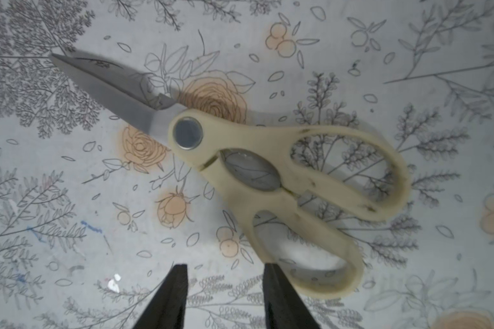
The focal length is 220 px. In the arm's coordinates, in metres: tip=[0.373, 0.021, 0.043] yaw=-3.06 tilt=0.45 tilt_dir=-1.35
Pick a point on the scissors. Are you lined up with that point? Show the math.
Scissors: at (197, 134)
Where the gripper would land: (229, 246)
Offset right in the image ≈ -0.016 m
Offset up in the image ≈ 0.059 m
Image right, in the arm's axes = (cos(yaw), sin(yaw)) = (cos(-3.06), sin(-3.06)) = (-0.997, -0.082)
Image up, in the arm's axes = (-sin(yaw), cos(yaw)) = (0.082, -0.997)
Move = offset right · image right + offset up · image up = -0.016 · (-0.997, -0.082) + 0.059 · (0.082, -0.997) = (0.021, -0.058) m
Target = tip + move = (0.373, 0.021) + (0.021, -0.058) = (0.394, -0.037) m
Length of the move = √(0.021² + (-0.058)²) = 0.062 m
Lined up (within 0.02 m)? 0.062 ≥ 0.02, so no
